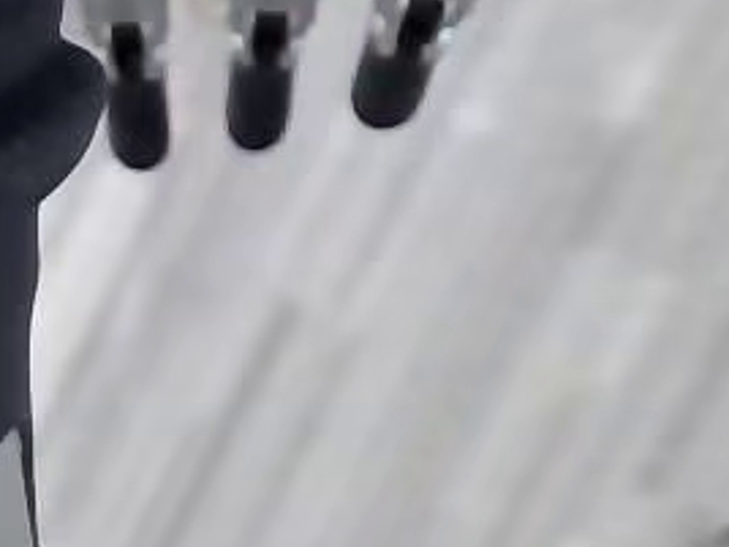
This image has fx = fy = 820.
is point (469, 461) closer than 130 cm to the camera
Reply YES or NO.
YES
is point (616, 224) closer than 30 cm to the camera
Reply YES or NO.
NO
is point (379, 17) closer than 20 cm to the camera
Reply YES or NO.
YES
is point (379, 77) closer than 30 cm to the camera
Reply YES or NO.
YES
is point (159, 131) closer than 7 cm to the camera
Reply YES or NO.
NO
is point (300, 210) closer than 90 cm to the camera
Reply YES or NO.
YES
